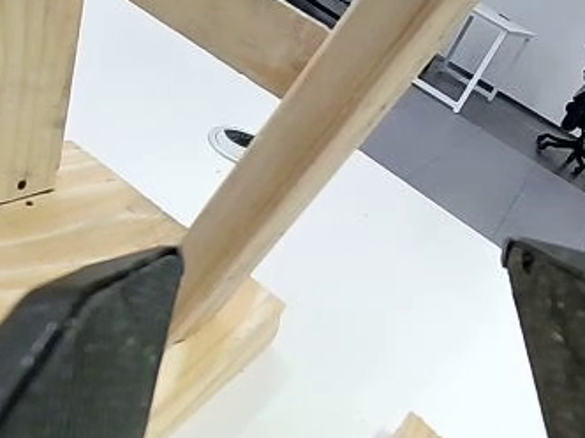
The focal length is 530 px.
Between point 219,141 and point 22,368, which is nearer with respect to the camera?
point 22,368

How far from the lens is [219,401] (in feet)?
0.750

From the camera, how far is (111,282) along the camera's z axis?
81mm

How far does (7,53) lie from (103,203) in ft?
0.248

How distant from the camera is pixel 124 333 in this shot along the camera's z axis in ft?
0.271

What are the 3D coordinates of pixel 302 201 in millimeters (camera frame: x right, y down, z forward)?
(3, -5, 167)

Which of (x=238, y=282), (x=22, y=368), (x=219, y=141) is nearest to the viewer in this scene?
(x=22, y=368)

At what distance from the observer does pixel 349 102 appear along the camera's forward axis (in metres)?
0.138

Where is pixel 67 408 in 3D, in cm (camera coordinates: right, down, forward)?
(-2.6, 2.2, 6.9)

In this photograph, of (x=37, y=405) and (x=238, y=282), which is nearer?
(x=37, y=405)

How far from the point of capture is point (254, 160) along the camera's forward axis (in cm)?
15.7

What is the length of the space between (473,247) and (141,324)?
0.375 metres

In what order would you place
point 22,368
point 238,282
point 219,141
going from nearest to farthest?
point 22,368, point 238,282, point 219,141

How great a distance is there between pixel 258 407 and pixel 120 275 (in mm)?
167

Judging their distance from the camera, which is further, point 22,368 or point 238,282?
point 238,282

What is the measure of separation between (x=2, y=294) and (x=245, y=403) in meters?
0.101

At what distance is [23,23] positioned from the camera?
0.635 ft

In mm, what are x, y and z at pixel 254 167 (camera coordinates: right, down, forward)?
(-11, -15, 157)

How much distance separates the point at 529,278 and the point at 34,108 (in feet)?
0.635

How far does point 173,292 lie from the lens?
0.329 feet

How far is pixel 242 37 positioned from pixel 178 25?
0.023 m

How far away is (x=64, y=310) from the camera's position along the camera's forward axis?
0.072m

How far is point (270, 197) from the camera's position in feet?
0.522
